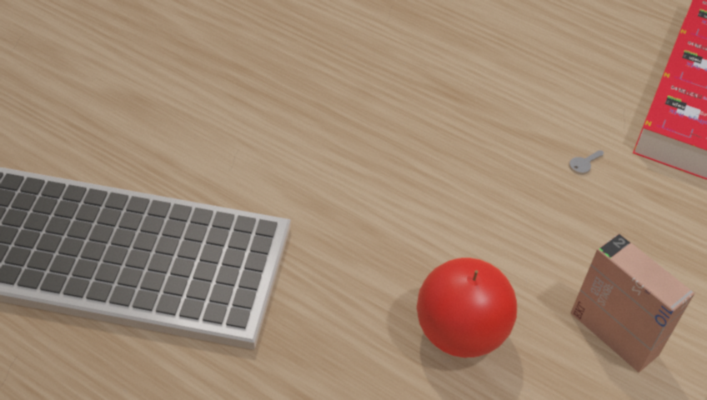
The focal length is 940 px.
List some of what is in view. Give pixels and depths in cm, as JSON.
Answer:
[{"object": "box", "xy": [630, 302], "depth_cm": 72.5}, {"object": "key", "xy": [584, 163], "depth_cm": 90.7}]

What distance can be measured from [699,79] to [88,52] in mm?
622

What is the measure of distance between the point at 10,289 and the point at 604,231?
514mm

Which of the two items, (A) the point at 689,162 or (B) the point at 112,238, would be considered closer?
(B) the point at 112,238

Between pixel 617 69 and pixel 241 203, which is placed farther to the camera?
pixel 617 69

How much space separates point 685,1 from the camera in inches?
43.42

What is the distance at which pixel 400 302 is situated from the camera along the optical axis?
0.787 meters

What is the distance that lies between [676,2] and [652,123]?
0.873 ft

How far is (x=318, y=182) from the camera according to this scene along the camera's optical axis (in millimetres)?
872

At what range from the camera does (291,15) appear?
103.4 centimetres

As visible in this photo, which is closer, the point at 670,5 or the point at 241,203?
the point at 241,203

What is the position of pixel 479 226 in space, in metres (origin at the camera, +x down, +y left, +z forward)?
(0.024, -0.114, 0.850)

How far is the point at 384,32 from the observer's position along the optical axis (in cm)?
102.6

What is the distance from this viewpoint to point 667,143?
90.2 centimetres

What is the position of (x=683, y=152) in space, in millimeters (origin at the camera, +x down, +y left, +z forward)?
(-46, -315, 901)

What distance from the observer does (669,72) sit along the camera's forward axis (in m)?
0.957

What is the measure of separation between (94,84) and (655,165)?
1.828 feet

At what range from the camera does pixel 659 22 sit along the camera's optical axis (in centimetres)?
107.1
